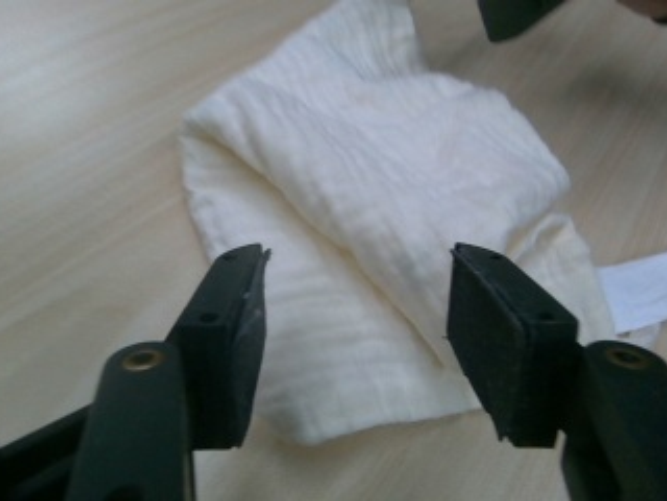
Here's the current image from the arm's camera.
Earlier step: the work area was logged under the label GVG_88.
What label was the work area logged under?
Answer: The work area was logged under the label GVG_88.
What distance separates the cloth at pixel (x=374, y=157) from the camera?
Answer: 16.6 cm.
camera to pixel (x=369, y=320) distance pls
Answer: 15.7 cm.
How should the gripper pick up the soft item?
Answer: Pinch it gently at an edge or raised fold and lift slowly so it doesn't bunch up.
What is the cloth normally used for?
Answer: It is normally used for wiping or drying things.
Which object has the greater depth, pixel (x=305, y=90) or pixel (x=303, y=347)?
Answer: Pixel (x=305, y=90).
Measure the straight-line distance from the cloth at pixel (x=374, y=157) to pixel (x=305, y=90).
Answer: 6.2 cm.
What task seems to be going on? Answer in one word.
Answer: Folding
